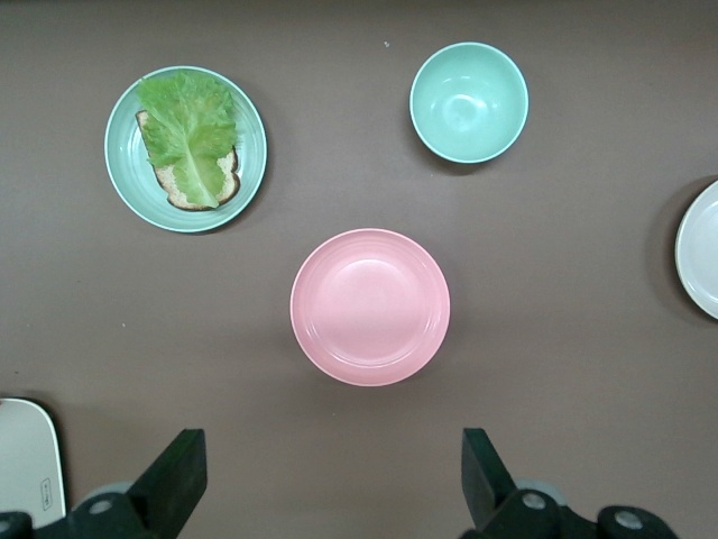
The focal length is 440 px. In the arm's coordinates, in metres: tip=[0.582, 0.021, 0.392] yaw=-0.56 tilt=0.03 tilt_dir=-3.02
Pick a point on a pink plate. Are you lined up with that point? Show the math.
Pink plate: pixel (370, 292)
Spot straight below the gripper: (361, 290)
Gap right in the picture: about 0.012 m
Gap up in the picture: about -0.002 m
Picture right, in the arm's axes = (cos(yaw), sin(yaw)) = (cos(-0.56), sin(-0.56)) = (0.847, -0.531)
Picture up, in the arm's axes = (-sin(yaw), cos(yaw)) = (0.531, 0.847)
Move = gap right * picture right + gap up * picture up = 0.012 * (0.847, -0.531) + (-0.002) * (0.531, 0.847) = (0.009, -0.008) m
New position = tip + move = (0.582, 0.021) + (0.009, -0.008) = (0.591, 0.013) m
Length of the move = sqrt(0.009^2 + (-0.008)^2) = 0.012 m
Lined up (within 0.02 m)? 0.012 < 0.02, so yes
